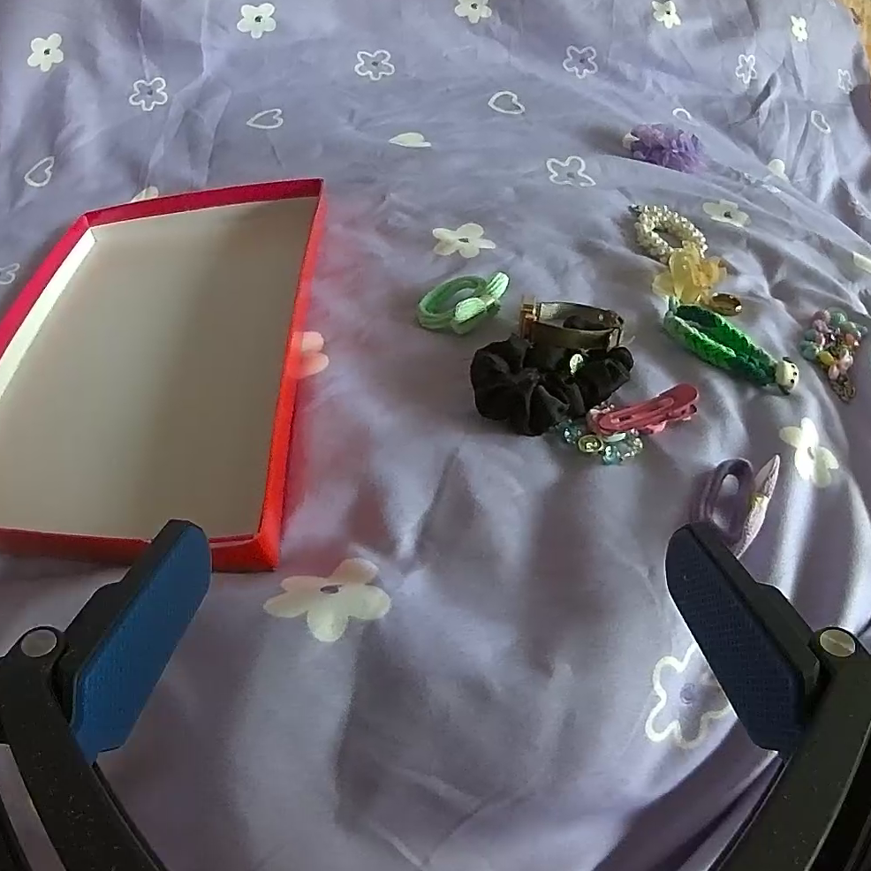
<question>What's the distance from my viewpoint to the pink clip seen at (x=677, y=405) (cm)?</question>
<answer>24.8cm</answer>
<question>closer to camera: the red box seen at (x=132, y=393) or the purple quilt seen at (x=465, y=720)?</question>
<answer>the purple quilt</answer>
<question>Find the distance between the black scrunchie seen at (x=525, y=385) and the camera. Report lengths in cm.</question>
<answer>24.7cm</answer>
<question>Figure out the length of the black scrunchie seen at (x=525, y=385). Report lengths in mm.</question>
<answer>68mm</answer>
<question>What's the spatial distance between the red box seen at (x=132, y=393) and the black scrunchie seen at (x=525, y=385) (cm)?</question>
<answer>20.8cm</answer>
